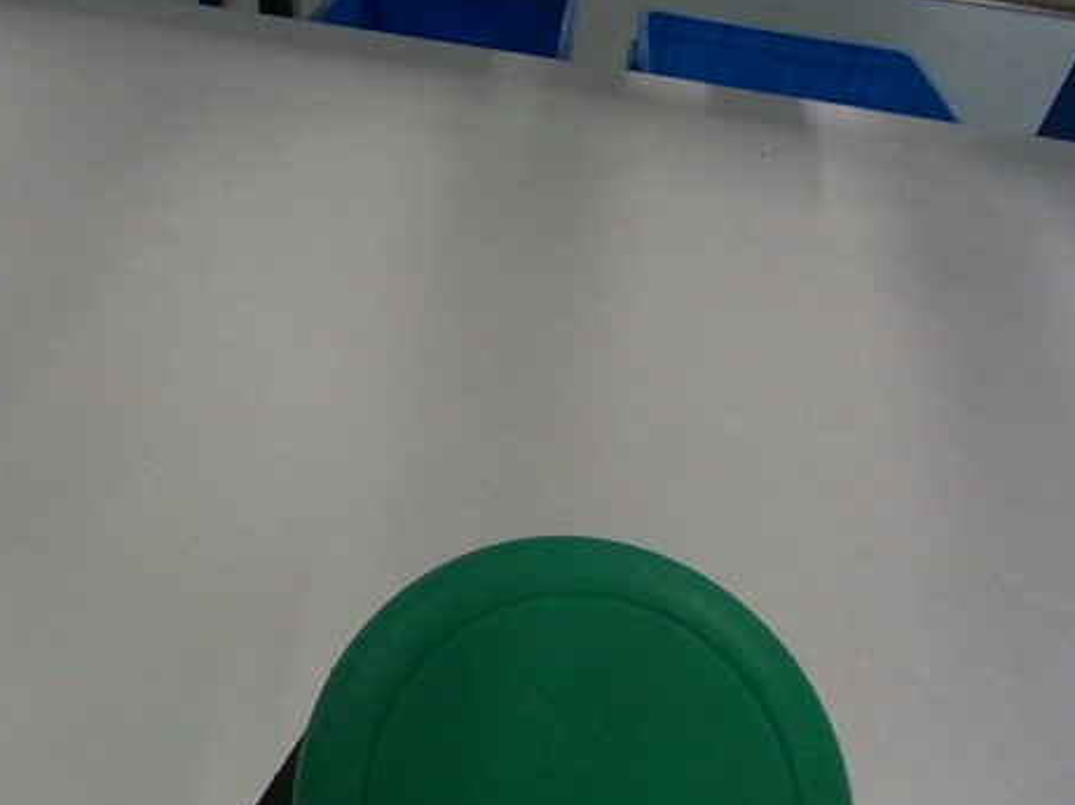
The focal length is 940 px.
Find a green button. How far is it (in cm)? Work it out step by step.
Pixel: (572, 792)
Edge pixels: (300, 771), (844, 771)
Size in pixels = 844 - 300 = 544 px
Real size ~ 3.8 cm
Distance = focal length * real size / size in pixels = 940 * 3.8 / 544 = 6.6 cm
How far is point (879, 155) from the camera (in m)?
0.518
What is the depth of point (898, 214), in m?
0.482
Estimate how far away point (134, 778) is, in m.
0.267
